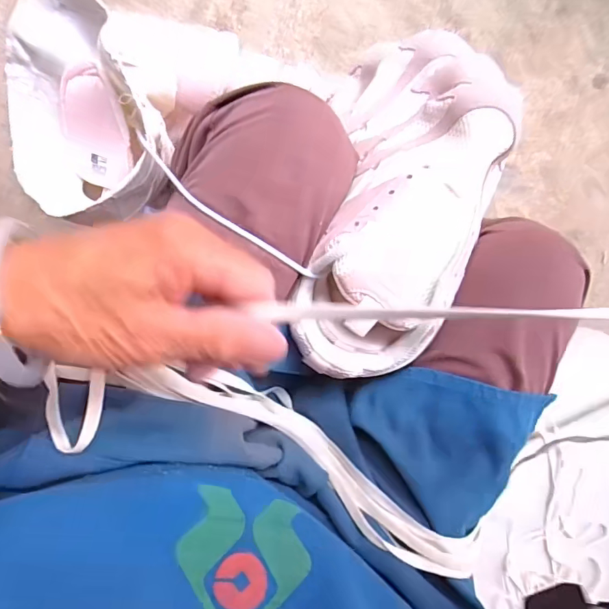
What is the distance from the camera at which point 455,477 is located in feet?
1.066

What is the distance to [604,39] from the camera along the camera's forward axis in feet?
3.036

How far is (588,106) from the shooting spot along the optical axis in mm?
897

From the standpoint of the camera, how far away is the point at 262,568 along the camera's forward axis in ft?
0.765

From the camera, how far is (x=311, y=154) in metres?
0.295

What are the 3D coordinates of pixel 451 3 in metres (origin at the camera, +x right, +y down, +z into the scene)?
(0.274, -0.559, 0.876)

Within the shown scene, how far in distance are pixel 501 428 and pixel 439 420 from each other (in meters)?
0.041

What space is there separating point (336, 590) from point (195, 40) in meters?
0.532

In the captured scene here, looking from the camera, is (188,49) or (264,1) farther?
(264,1)

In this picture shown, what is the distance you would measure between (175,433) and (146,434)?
0.058 ft

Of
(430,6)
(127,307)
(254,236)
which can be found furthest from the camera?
(430,6)

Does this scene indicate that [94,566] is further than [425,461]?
No

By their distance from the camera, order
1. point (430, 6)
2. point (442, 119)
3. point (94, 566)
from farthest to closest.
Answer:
point (430, 6)
point (442, 119)
point (94, 566)

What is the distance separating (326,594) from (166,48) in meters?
0.538

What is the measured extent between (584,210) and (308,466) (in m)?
0.796

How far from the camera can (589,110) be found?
89.8cm

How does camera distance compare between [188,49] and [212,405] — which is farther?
[188,49]

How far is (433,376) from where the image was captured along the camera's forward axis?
0.328 meters

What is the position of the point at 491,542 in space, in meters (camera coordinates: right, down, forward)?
(0.303, 0.386, 0.763)

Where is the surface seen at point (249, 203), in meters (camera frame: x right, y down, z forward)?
(-0.035, -0.063, 0.295)

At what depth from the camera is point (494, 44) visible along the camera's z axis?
87.6 cm

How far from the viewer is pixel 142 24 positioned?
50.3cm

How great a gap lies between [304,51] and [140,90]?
0.373 metres
